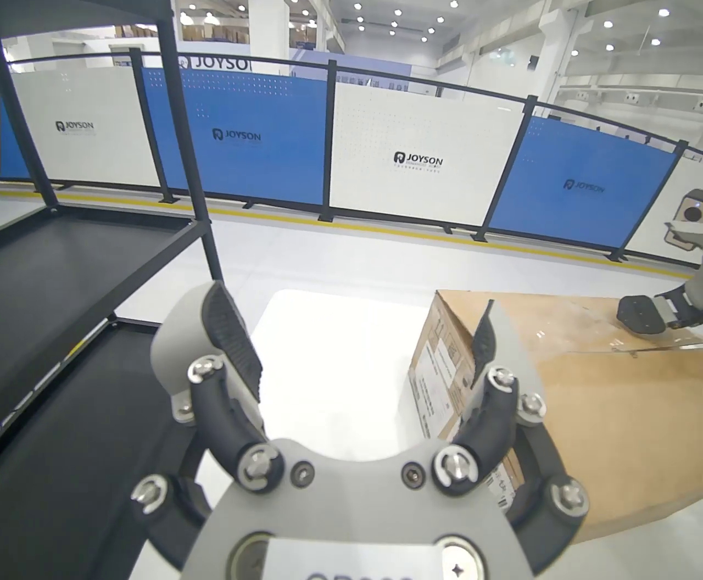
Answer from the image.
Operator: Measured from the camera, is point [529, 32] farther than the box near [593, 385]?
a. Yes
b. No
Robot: a. Yes
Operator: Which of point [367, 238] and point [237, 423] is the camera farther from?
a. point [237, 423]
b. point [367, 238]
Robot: b. point [367, 238]
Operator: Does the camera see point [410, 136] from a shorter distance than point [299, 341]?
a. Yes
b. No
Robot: b. No
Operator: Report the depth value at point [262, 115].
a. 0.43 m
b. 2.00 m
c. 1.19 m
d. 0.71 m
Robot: b. 2.00 m
